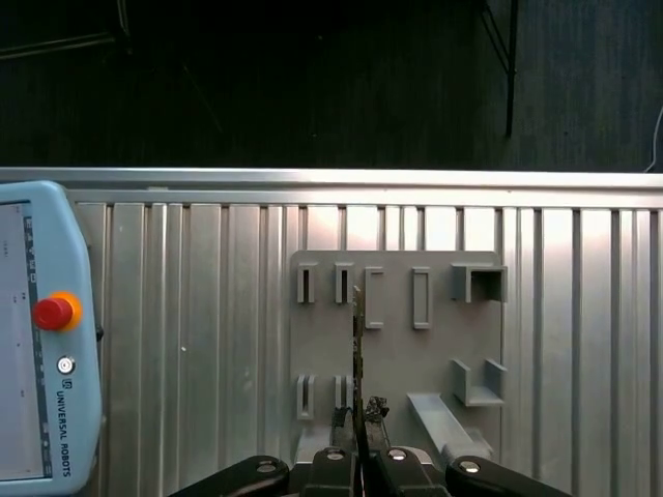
The spot at pixel <136, 344> is how far from the grey holder tray at <393, 352>? 0.259 m.
What's the camera depth reading for the spot at pixel <535, 388>? 0.411 m.
What's the depth of the pale blue teach pendant at <41, 342> in this frame? 0.376 m.
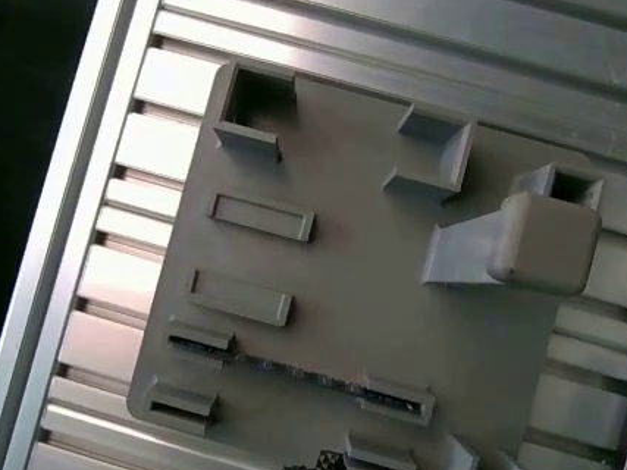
The grey fixture plate at <361, 285> is how far from the spot at pixel <245, 107>? 0.119 m.
What's the camera depth reading for the spot at pixel <147, 153>? 0.335 m.
What's the depth of the grey fixture plate at <361, 285> in this frame? 0.325 m.
